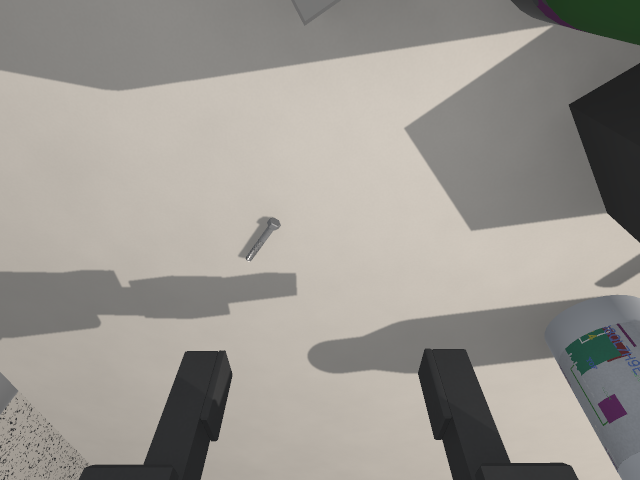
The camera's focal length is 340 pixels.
<question>Which is nearer to the camera, would you say: point (452, 299) or the bolt located at (264, 237)?</question>
<answer>The bolt located at (264, 237), by the look of it.</answer>
<question>Which is nearer to the camera, would you say: point (150, 431) or point (576, 379)?</question>
<answer>Point (576, 379), by the look of it.</answer>
<question>Which is nearer to the camera, would you say: point (148, 303) or point (376, 460)?</question>
<answer>Point (148, 303), by the look of it.</answer>
<question>Which is nearer to the camera, would you say: point (507, 447) or point (583, 311)?</question>
<answer>Point (583, 311), by the look of it.</answer>
<question>How far do you reckon point (150, 431) is from the bolt located at (264, 237)?</question>
<answer>Somewhere around 23.5 centimetres.</answer>
